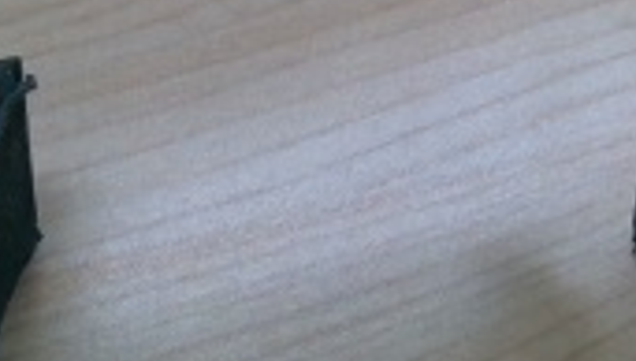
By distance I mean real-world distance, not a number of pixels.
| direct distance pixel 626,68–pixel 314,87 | 52 millimetres. |
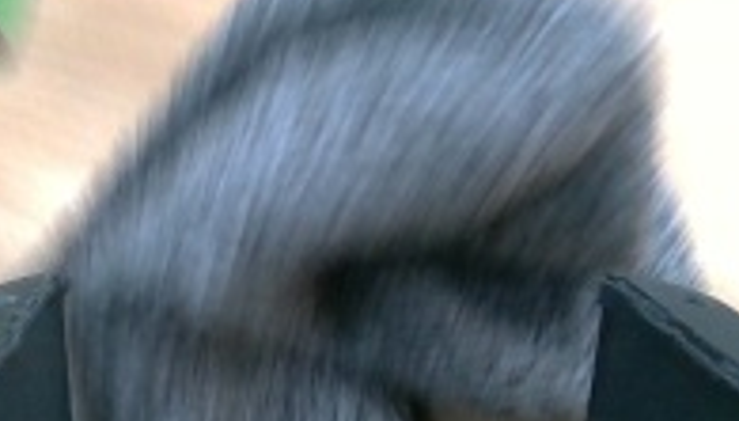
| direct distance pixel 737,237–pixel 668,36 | 75 millimetres. |
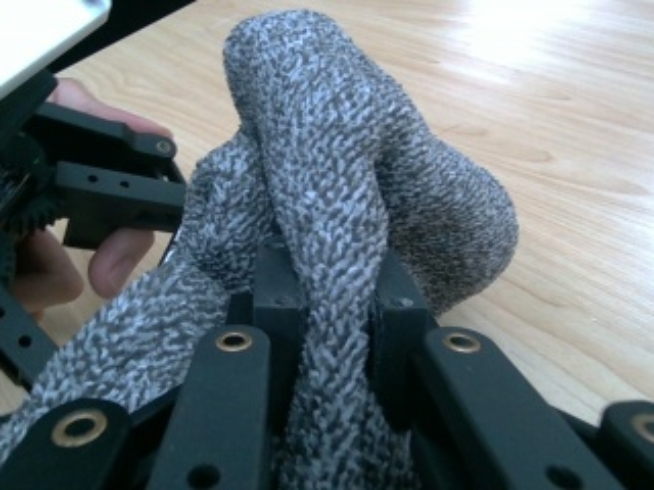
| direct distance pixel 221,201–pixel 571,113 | 282 millimetres. |
